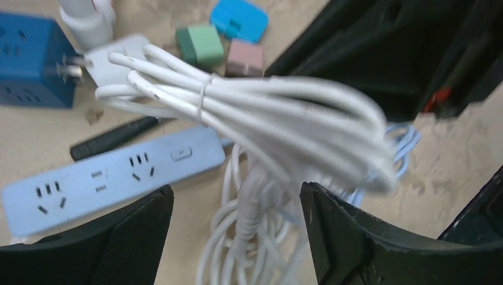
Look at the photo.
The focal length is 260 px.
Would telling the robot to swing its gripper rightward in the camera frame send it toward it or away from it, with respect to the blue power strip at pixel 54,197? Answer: away from it
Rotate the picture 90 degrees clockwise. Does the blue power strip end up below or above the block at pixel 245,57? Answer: above
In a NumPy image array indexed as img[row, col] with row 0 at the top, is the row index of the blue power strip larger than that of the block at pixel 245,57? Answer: yes
